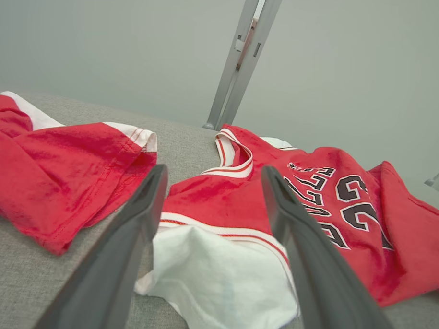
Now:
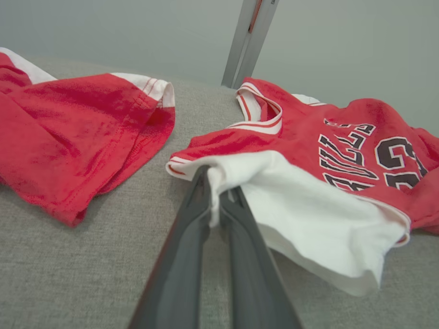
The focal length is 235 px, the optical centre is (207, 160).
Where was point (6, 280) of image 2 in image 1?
out of view
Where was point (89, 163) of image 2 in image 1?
[77, 199]
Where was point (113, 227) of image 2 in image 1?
hidden
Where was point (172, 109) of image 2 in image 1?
[155, 153]
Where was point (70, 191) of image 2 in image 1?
[59, 224]
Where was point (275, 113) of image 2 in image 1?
[247, 157]
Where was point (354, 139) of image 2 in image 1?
[316, 180]
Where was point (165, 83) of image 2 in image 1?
[149, 133]
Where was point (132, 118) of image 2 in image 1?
[119, 160]
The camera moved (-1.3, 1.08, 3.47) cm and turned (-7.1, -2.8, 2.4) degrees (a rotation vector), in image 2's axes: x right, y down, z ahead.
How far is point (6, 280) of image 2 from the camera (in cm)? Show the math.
Same point in image 1: out of view, so can't triangulate
Depth by eye ≈ 11.9 cm
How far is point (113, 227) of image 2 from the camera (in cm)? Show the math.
Same point in image 1: hidden, so can't triangulate
Depth by eye ≈ 15.2 cm
